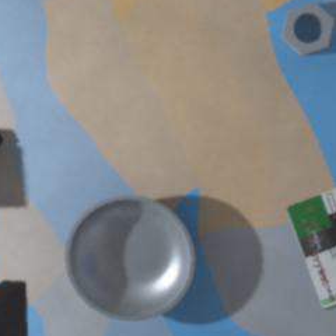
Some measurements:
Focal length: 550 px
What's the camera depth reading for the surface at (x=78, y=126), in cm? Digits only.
41.6
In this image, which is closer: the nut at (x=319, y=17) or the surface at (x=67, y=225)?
nut at (x=319, y=17)
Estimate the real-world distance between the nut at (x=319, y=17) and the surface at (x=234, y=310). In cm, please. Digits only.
22.6
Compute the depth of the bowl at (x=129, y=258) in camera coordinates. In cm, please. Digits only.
42.2
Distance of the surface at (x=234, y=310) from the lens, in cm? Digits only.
41.9
